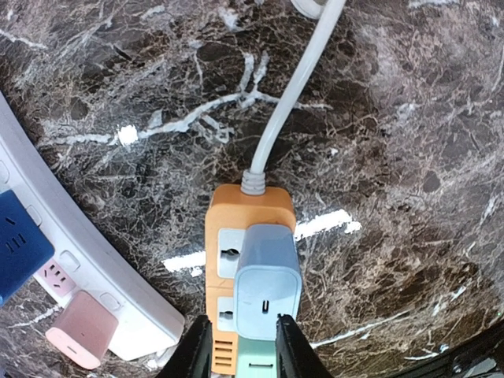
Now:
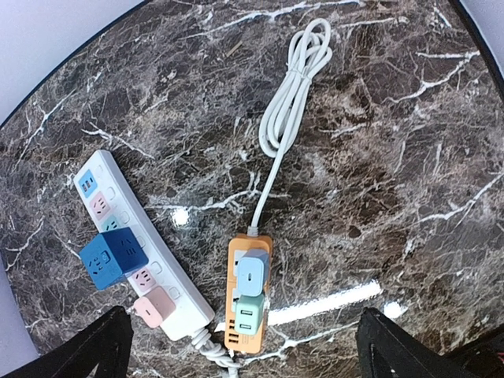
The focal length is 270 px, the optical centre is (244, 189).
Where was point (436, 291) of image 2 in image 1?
[499, 265]
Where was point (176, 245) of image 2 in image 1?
[100, 210]
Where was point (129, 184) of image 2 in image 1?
[11, 107]
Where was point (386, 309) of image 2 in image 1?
[443, 293]
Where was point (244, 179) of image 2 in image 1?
[231, 70]
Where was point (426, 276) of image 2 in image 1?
[495, 248]
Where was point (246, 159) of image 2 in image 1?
[235, 26]
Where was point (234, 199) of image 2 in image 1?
[208, 113]
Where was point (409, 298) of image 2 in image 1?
[471, 276]
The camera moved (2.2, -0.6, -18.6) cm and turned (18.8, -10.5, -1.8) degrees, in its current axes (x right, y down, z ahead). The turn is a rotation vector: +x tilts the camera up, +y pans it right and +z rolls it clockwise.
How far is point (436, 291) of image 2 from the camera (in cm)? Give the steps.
Match in image 1: (499, 265)
Lens distortion: too large to triangulate
Depth by eye ≈ 28.3 cm
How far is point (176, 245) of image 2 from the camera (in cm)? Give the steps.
Match in image 1: (100, 210)
Lens distortion: too large to triangulate
Depth by eye ≈ 36.7 cm
